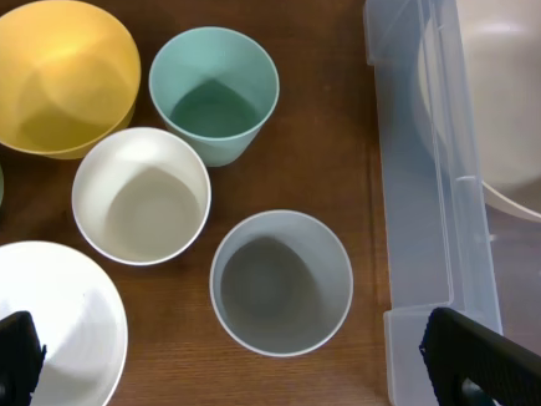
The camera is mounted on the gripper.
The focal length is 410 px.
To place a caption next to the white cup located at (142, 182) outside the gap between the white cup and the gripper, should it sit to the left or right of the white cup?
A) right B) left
B
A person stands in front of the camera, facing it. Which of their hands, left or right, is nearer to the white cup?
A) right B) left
A
